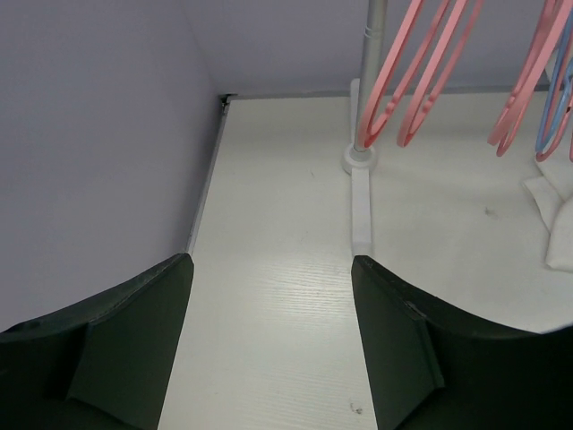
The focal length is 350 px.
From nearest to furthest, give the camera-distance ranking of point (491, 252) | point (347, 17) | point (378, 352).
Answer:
point (378, 352) → point (491, 252) → point (347, 17)

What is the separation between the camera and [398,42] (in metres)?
0.261

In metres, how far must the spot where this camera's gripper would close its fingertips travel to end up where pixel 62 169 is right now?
0.335

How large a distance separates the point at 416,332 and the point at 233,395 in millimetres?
478

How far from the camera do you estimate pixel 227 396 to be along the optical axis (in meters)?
0.489

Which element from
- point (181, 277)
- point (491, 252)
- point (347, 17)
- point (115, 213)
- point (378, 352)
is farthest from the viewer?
point (347, 17)

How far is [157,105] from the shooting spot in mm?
551

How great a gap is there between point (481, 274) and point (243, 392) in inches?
14.94

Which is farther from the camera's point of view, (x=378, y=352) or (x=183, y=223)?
(x=183, y=223)

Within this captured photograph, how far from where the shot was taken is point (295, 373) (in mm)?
488

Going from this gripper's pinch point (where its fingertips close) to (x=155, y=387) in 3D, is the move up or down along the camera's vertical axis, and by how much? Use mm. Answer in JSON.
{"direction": "down", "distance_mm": 35}

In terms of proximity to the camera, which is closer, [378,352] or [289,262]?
[378,352]

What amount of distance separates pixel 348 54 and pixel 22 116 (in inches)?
21.26

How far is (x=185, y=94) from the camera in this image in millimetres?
637

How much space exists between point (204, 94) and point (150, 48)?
0.618 feet

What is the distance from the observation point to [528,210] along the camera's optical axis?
0.534 metres

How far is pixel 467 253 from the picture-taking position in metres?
0.521

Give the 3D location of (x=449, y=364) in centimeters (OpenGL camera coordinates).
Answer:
(3.0, -2.6, -6.2)

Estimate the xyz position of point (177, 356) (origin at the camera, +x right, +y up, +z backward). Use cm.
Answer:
(-16.0, -20.7, -52.8)

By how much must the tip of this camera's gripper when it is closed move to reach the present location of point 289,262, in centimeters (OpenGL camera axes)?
(1.6, -5.1, -41.5)

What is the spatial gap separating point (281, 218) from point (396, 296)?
1.680ft

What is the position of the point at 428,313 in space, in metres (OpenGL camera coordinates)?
(0.034, -0.022, -0.082)

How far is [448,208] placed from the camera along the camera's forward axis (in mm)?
559

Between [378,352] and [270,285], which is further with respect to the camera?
[270,285]

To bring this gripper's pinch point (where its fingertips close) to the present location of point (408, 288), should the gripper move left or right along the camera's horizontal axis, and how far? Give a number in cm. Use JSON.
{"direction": "right", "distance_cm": 4.2}

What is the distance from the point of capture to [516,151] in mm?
584

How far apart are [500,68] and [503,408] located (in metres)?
0.765
